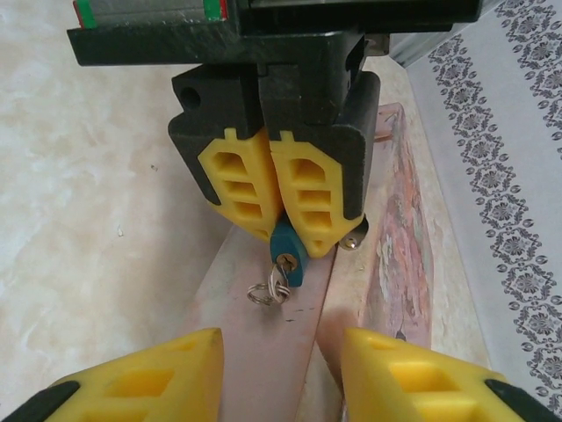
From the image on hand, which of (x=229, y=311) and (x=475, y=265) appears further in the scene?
(x=475, y=265)

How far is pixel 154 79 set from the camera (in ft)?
0.94

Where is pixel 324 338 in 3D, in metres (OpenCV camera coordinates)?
(0.016, 0.044, 0.124)

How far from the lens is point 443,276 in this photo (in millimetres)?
503

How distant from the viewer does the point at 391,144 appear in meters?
0.20

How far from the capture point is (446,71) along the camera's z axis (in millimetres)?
689

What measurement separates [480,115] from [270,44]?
2.225 ft

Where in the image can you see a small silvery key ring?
[265,291]

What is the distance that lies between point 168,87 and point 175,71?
0.02 meters

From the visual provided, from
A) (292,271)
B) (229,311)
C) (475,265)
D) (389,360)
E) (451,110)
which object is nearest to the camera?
(389,360)

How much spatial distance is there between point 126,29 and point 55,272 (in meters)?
0.17

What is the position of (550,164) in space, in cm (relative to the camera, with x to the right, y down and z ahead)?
(41.9, -7.8, 53.2)

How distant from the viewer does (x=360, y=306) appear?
129 mm

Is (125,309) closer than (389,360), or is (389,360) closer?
(389,360)

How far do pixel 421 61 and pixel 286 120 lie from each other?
77.8 centimetres

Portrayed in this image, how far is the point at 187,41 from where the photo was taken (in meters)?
0.08

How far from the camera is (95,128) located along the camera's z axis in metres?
0.24

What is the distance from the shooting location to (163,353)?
75 mm

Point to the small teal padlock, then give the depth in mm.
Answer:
(289, 255), 127 mm
